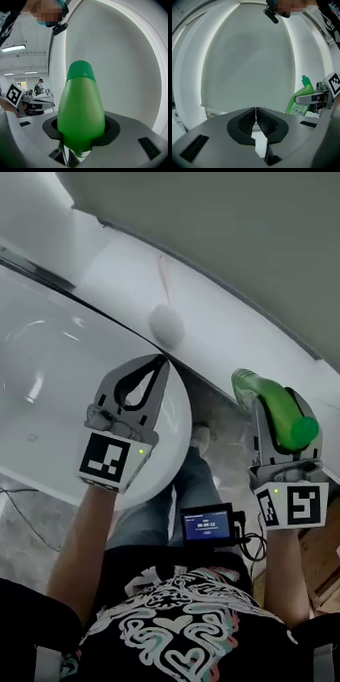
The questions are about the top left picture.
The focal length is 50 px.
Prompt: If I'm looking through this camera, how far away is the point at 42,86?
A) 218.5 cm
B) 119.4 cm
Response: A) 218.5 cm

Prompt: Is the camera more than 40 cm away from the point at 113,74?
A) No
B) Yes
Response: A) No

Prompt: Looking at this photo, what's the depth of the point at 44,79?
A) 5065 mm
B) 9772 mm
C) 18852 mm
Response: A) 5065 mm

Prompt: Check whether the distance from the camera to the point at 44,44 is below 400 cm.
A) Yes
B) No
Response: A) Yes

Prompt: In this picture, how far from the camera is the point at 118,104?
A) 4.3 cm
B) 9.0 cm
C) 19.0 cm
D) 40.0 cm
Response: C) 19.0 cm

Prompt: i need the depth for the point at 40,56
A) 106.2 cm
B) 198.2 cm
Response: B) 198.2 cm

